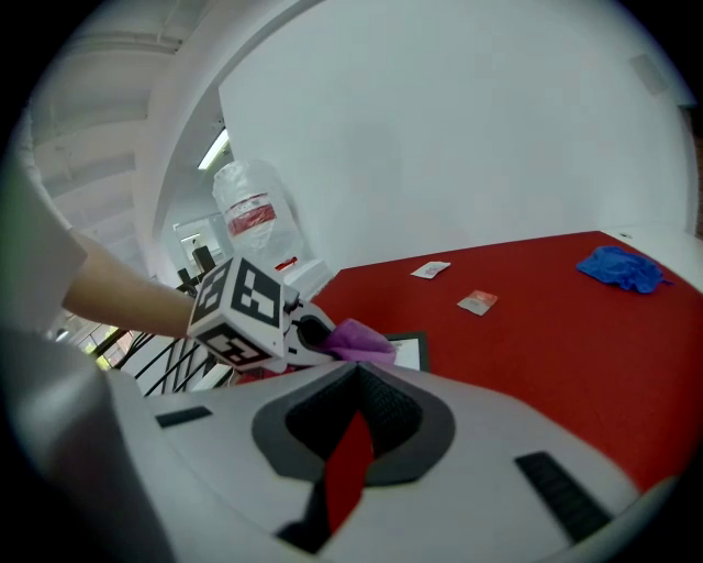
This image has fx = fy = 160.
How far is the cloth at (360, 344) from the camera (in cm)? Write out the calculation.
True size ~ 9.2 cm
Opposite edges: (332, 332), (393, 359)
Size in pixels = sqrt((393 - 332)**2 + (359 - 332)**2) = 67 px
Distance = focal length * true size / size in pixels = 160 * 9.2 / 67 = 22.0 cm
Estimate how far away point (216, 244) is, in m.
3.47
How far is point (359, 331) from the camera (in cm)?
22.6
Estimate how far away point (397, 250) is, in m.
0.66
